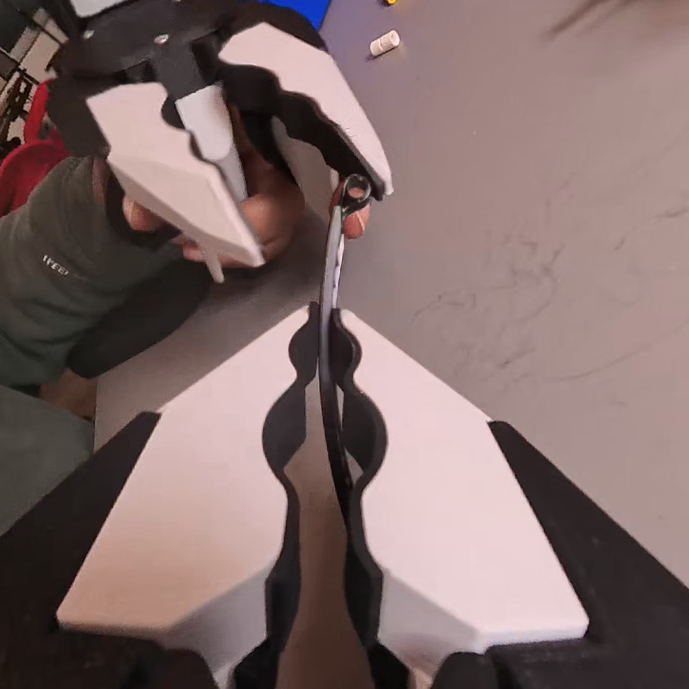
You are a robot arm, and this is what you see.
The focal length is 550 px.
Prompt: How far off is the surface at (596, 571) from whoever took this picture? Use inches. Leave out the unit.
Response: 2.7

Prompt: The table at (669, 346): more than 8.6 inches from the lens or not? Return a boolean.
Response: False

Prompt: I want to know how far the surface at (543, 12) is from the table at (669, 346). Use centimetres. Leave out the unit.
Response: 17.4

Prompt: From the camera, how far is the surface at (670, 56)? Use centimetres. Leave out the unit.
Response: 18.9

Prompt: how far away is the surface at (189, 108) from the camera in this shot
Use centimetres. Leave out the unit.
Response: 22.4

